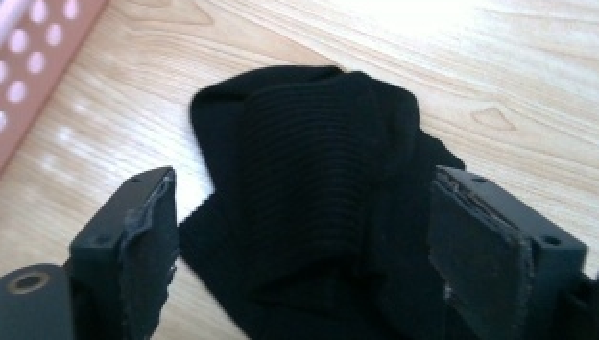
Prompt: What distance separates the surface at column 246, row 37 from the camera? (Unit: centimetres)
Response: ~20.8 cm.

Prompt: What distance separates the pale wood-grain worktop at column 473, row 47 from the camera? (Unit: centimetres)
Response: ~22.1 cm.

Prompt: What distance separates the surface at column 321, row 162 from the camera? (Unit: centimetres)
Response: ~15.7 cm.

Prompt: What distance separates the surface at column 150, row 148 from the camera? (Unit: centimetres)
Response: ~18.6 cm.

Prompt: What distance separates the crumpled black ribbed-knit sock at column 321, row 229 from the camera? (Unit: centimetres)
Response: ~15.4 cm.

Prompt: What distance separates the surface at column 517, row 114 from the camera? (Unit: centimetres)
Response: ~21.1 cm.

